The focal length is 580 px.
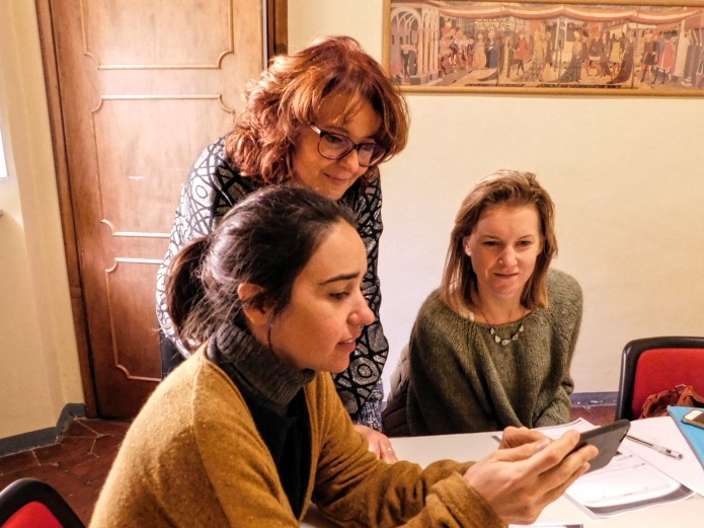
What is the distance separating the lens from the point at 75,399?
273 centimetres

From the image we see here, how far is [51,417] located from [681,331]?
3.10 metres

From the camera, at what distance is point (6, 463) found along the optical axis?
2386 millimetres

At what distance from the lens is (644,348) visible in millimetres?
1691

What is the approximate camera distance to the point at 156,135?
7.94ft

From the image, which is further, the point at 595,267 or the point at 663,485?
the point at 595,267

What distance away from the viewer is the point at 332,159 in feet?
4.12

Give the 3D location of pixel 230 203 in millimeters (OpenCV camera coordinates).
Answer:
(-286, -142, 1351)

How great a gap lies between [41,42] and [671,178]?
2.85m

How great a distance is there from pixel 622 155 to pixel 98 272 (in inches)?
97.3

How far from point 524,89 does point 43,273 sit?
2.27m

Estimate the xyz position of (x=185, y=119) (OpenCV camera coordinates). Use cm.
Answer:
(-70, -60, 241)

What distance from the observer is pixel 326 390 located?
1065mm

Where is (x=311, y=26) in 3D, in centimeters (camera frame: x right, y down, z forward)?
(-17, -101, 248)

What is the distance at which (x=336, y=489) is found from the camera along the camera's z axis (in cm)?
105

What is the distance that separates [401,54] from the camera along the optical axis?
2.53m

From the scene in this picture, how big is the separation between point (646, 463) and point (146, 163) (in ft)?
6.91

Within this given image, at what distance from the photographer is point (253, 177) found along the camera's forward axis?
1.34 metres

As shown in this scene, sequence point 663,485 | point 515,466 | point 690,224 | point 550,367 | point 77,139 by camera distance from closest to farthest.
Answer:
point 515,466 → point 663,485 → point 550,367 → point 77,139 → point 690,224

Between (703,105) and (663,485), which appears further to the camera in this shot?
(703,105)

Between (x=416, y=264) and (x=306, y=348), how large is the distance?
1.98 meters

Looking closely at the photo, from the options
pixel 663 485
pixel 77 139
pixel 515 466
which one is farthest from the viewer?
pixel 77 139
